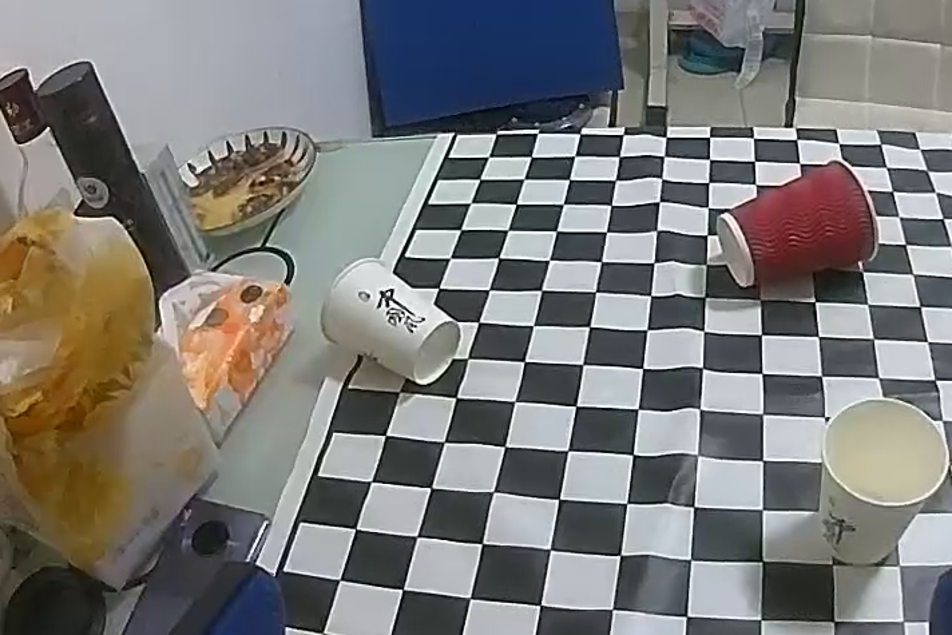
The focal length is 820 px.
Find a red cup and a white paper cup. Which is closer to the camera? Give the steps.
Red cup: at (798, 221), depth ≈ 61.5 cm
White paper cup: at (879, 477), depth ≈ 43.0 cm
Depths: 43.0 < 61.5
Answer: white paper cup
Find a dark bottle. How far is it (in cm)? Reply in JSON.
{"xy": [114, 170], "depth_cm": 54.1}
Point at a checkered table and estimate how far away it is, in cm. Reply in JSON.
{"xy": [597, 626], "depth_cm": 46.3}
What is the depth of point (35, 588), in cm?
46.5
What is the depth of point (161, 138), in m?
0.788
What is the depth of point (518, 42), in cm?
137.2
